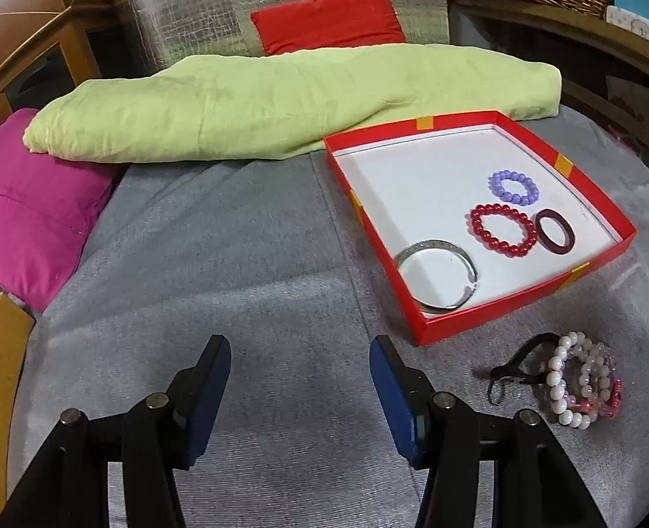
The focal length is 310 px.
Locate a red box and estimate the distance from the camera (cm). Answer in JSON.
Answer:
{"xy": [518, 295], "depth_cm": 16.8}

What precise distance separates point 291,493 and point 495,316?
16.8 cm

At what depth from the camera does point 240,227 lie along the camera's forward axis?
29.4 cm

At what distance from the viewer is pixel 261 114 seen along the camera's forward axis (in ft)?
1.110

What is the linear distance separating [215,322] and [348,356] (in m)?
0.104

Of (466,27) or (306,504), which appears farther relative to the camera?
(466,27)

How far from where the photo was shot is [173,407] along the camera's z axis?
0.218 feet

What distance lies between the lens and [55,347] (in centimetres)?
21.7

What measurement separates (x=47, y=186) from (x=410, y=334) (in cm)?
47.1

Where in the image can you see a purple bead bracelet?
(515,187)

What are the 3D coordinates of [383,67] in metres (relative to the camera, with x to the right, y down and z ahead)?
(0.094, -0.291, 0.384)

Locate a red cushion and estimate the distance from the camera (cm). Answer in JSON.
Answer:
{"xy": [327, 18], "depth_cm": 65.4}

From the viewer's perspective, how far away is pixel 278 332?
0.209 metres

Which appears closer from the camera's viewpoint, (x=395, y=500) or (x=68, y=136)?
(x=395, y=500)

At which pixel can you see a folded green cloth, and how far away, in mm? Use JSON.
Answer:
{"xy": [288, 105], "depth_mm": 349}

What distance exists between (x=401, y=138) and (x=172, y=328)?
1.097ft

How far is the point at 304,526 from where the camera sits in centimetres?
12.0

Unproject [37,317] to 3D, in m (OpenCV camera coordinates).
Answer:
(-0.349, 0.067, 0.246)

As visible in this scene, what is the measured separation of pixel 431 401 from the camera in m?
0.075

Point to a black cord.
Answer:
(513, 367)

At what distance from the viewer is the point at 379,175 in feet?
1.034

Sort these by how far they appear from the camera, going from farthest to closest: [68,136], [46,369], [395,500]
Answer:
[68,136] > [46,369] > [395,500]

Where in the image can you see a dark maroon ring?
(554, 230)
